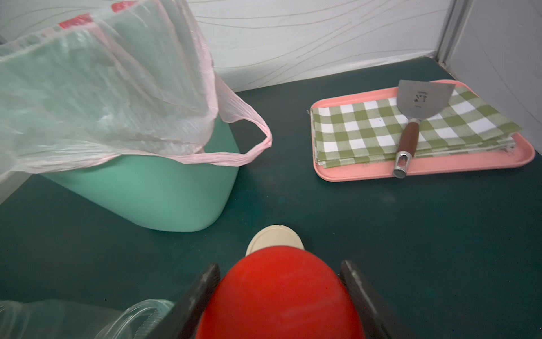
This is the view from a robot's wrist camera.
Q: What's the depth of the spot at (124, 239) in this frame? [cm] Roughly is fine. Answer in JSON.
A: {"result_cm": 34}
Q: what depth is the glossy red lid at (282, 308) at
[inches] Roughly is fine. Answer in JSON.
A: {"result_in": 3}
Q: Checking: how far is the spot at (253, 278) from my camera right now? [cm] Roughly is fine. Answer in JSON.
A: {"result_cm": 8}
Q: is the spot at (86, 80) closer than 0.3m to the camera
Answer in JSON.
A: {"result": true}
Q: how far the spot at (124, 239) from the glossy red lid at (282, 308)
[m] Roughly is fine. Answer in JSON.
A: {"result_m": 0.39}
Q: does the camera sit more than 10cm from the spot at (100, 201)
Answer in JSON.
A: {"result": true}
